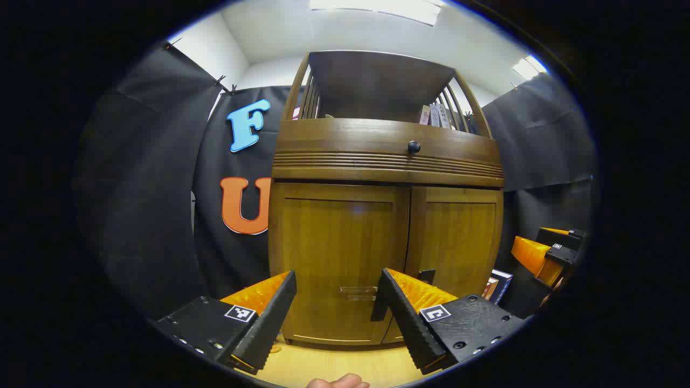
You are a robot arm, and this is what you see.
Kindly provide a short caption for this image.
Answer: Gripper facing a wooden cabinet
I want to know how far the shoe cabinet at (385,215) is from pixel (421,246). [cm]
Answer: 10.7
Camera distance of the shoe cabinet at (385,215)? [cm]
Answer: 31.1
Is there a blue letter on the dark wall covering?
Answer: Yes, there is.
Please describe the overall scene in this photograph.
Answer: A brown wooden cabinet with two lower doors, a drawer and an open upper shelf stands in front of black wall coverings. A blue letter F and an orange letter U are displayed to its left, and some books rest on the upper shelf. Black and orange gripper jaws extend into the foreground of the fisheye view.
